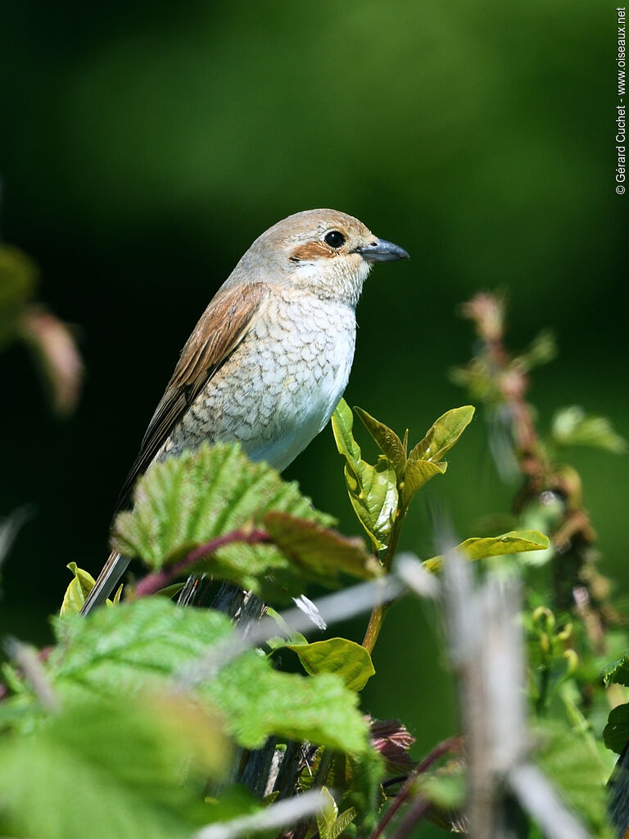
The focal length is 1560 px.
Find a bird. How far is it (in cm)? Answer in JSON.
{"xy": [266, 353], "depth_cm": 49.2}
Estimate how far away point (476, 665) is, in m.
0.236
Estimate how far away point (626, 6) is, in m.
0.696
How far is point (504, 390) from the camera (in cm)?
34.4
